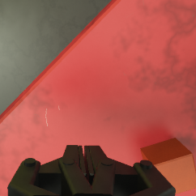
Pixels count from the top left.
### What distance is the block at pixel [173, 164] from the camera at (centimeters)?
It's roughly 18.9 centimeters from the lens.

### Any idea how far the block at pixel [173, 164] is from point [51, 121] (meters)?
Somewhere around 0.090 meters.

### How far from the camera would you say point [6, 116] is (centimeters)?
Around 18.9 centimeters.

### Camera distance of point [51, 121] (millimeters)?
Point [51, 121] sits about 196 millimeters away.

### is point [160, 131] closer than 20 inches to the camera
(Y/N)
Y

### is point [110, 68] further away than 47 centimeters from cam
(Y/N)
N

